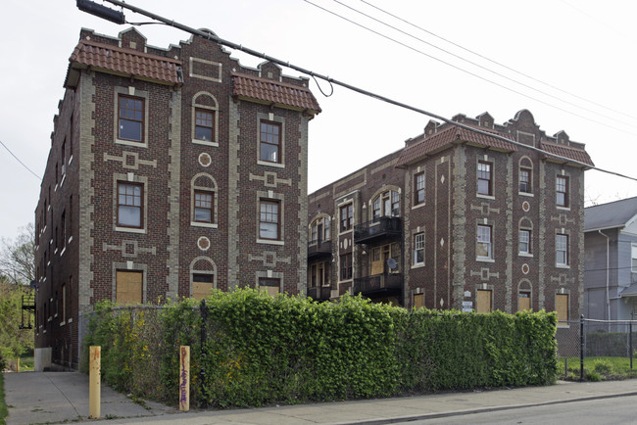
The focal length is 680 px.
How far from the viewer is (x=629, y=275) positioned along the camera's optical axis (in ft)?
131

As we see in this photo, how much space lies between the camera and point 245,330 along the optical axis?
47.9 ft

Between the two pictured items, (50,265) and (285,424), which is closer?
(285,424)

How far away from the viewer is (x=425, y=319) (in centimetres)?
1788

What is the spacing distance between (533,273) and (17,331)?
1327 inches

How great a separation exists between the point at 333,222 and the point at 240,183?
1897cm

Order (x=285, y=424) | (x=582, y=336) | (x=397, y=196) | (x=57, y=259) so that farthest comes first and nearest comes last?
(x=397, y=196) → (x=57, y=259) → (x=582, y=336) → (x=285, y=424)

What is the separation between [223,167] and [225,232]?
2.49 m

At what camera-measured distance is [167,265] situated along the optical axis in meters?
24.5

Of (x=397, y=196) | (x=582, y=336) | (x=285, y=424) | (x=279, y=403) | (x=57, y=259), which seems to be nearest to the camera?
(x=285, y=424)

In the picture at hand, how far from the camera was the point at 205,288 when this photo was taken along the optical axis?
25.3 metres

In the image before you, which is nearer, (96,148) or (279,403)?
(279,403)

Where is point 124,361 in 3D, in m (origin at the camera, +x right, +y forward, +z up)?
(-4.60, 16.08, -3.55)

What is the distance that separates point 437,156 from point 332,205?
1216cm

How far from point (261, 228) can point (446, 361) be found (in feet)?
35.1

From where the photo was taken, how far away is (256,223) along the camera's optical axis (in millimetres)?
26344

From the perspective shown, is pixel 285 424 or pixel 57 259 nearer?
pixel 285 424

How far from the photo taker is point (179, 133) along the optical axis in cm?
2523

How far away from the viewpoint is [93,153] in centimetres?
2370

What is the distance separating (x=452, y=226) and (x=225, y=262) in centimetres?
1229

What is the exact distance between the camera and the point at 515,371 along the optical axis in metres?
19.5

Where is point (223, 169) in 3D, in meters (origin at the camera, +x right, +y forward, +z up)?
(-3.63, 25.95, 1.64)

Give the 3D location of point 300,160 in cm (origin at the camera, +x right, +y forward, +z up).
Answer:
(-73, 2736, 212)
